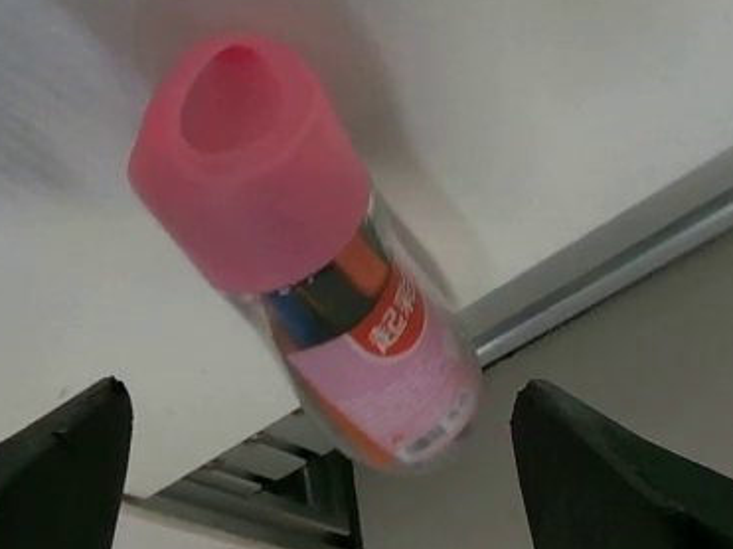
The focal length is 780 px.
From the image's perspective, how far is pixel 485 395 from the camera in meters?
0.355

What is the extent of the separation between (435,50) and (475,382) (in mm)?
93

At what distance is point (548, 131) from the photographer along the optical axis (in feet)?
0.618

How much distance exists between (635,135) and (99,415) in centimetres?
14.1

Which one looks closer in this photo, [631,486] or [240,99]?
[631,486]

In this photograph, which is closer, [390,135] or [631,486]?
[631,486]

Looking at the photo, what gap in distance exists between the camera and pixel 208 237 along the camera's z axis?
14.5 centimetres

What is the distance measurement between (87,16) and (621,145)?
0.419ft

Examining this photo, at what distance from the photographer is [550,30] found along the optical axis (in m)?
0.166

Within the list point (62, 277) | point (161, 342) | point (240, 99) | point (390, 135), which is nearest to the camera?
point (240, 99)

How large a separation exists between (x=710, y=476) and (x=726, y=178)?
16.6 centimetres

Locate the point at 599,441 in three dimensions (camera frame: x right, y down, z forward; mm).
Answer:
(32, 23, 109)

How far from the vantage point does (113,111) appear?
0.542ft

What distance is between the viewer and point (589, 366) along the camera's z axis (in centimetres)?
32.1

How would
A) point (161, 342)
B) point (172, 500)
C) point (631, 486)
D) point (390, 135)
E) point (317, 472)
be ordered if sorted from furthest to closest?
point (317, 472), point (172, 500), point (161, 342), point (390, 135), point (631, 486)

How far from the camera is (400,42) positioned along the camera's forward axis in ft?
0.536

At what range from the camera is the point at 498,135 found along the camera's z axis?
7.37 inches

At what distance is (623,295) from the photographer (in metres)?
0.322

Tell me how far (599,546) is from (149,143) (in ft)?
0.321

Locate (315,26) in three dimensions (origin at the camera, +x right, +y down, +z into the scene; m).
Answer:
(-0.010, -0.050, 0.157)

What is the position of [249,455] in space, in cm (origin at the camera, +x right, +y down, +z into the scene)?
(-4.8, 7.4, 31.8)

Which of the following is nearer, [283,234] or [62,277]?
[283,234]

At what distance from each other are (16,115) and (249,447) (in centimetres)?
18.2
